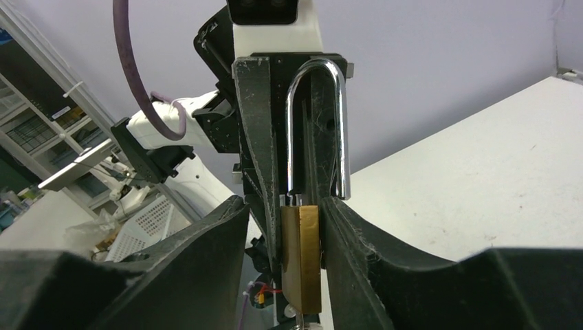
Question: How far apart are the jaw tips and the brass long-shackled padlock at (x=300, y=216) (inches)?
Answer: Approx. 0.9 inches

